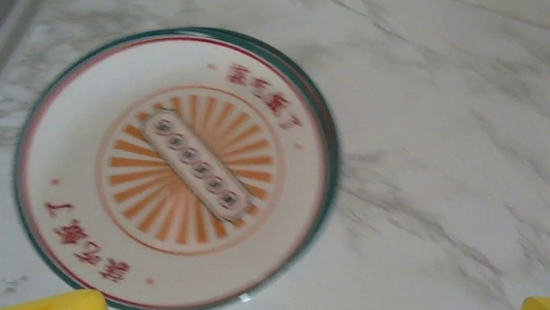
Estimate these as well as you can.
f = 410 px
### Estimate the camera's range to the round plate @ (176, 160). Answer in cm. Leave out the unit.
28.1

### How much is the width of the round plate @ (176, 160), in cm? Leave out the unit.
20.4

